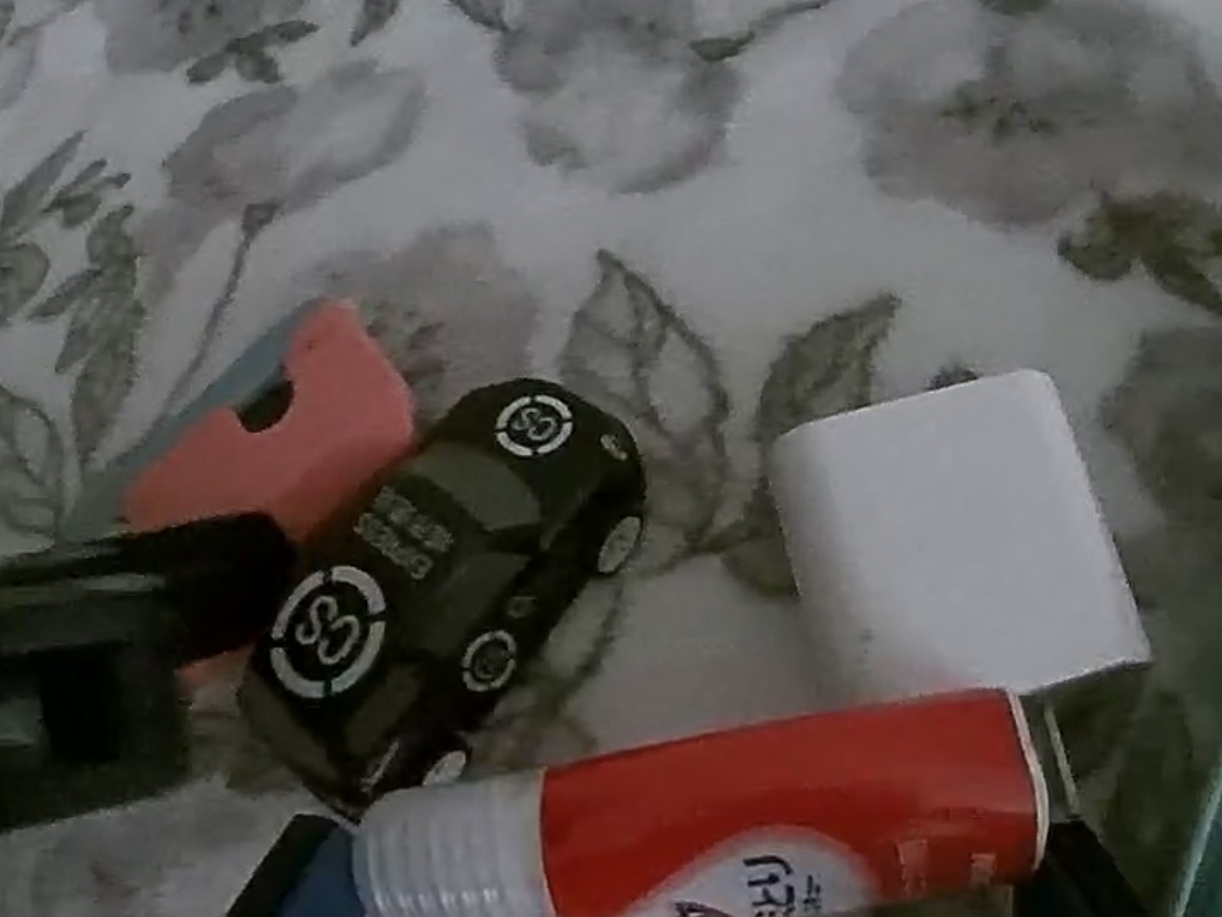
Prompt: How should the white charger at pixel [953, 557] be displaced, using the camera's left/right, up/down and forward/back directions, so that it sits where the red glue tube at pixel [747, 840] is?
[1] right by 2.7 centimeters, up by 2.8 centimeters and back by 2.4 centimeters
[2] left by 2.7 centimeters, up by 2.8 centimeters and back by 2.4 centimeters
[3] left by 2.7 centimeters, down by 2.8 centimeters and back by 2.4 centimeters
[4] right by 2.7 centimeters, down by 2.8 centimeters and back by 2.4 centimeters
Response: [3]

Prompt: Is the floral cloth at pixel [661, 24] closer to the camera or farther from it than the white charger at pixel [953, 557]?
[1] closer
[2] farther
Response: [2]

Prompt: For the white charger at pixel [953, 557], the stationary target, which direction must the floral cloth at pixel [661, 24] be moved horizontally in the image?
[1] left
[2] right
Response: [2]

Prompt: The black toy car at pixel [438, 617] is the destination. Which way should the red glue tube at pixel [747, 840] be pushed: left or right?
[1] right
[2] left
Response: [2]

